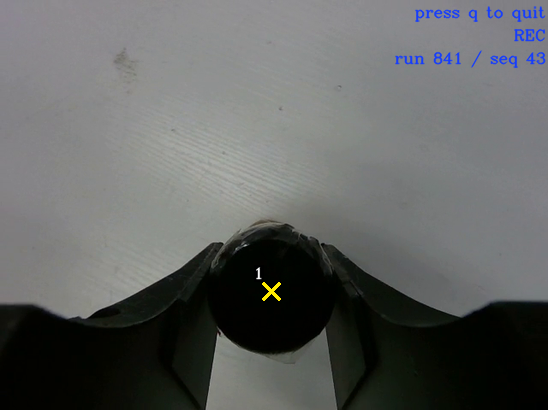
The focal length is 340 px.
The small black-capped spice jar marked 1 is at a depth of 0.102 m.
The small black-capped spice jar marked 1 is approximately 0.040 m in width.
